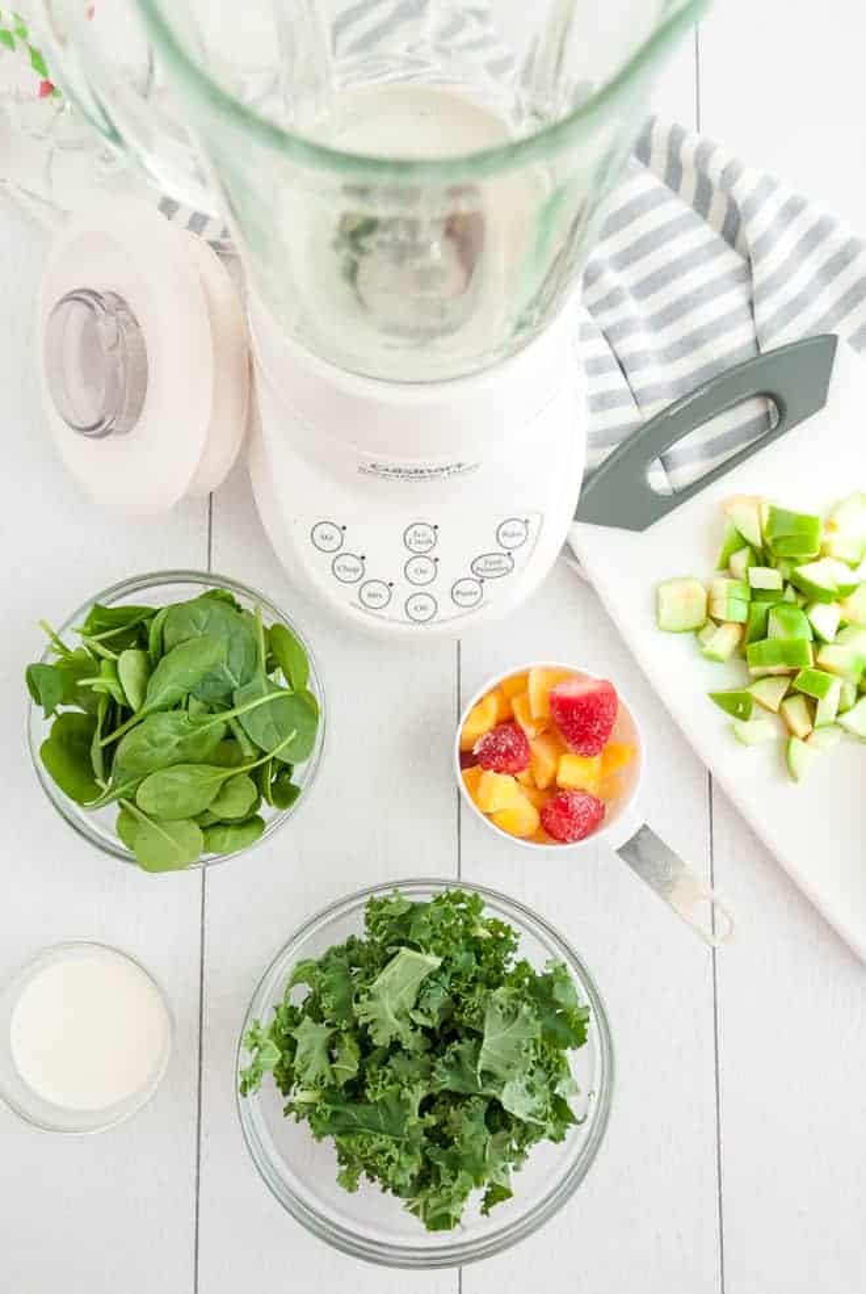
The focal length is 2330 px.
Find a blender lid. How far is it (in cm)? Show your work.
Pixel: (141, 358)
Opposite edges: (120, 201), (164, 511)
Apparent size = √((164 − 120)² + (511 − 201)²) = 313 px
Real size ≈ 13.4 cm
Distance from the camera = focal length × real size ÷ apparent size = 2330 × 13.4 ÷ 313 = 99.8 cm
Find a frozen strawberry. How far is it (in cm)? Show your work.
Pixel: (584, 713)
Opposite edges: (580, 679), (589, 753)
Apparent size = √((589 − 580)² + (753 − 679)²) = 75 px
Real size ≈ 3.4 cm
Distance from the camera = focal length × real size ÷ apparent size = 2330 × 3.4 ÷ 75 = 105.6 cm
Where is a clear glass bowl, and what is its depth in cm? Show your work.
Pixel: (378, 1209)
Opposite edges: (307, 1227), (580, 962)
Apparent size = √((580 − 307)² + (1227 − 962)²) = 380 px
Real size ≈ 17.2 cm
Distance from the camera = focal length × real size ÷ apparent size = 2330 × 17.2 ÷ 380 = 105.5 cm
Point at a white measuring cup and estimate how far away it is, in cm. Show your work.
Pixel: (625, 826)
Opposite edges: (488, 681), (730, 941)
Apparent size = √((730 − 488)² + (941 − 681)²) = 355 px
Real size ≈ 16.4 cm
Distance from the camera = focal length × real size ÷ apparent size = 2330 × 16.4 ÷ 355 = 107.6 cm
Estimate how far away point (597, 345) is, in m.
1.089
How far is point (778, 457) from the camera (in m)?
1.098
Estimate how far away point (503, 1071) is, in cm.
97.2
